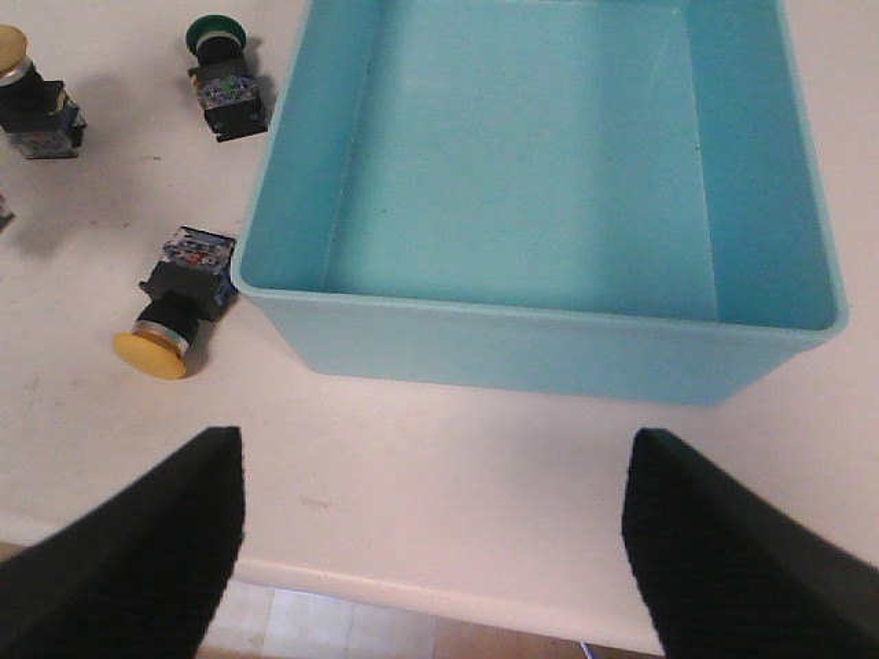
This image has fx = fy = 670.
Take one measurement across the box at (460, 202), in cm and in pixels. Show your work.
True span ≈ 23.3 cm
Endpoints: (253, 202), (822, 202)
Apparent span = 822 − 253 = 569 px
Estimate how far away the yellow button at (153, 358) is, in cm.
31.4
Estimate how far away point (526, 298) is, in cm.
37.2
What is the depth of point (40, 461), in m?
0.336
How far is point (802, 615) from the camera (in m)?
0.067
